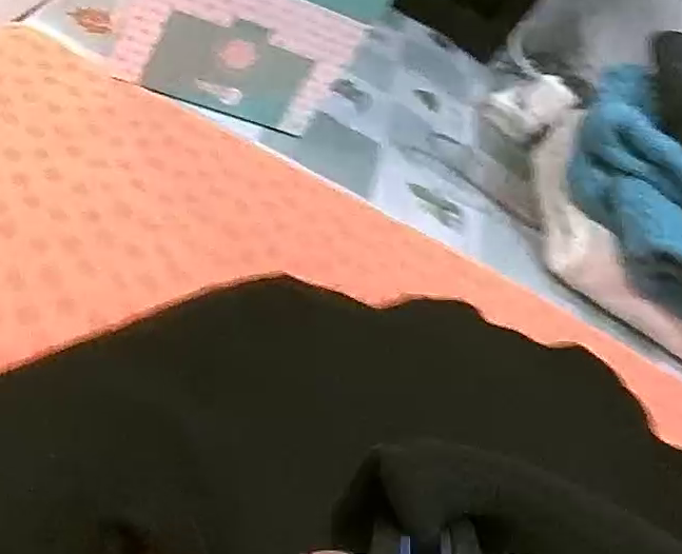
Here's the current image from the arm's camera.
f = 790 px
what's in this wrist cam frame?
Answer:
A black cloth lies on an orange patterned surface, with a patterned floor or mat and some bundled fabric behind it.
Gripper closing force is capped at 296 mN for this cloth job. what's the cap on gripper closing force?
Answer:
The cap is 296 mN.
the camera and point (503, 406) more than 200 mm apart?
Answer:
yes
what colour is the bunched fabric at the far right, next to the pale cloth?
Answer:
It's blue.
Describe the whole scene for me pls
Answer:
The view is tilted and a bit blurry, with dark fabric filling the foreground on top of an orange surface with a small repeating print. Beyond its edge is a grey and white patterned covering with a pink and green section. Blue and pale fabric is heaped at the right.
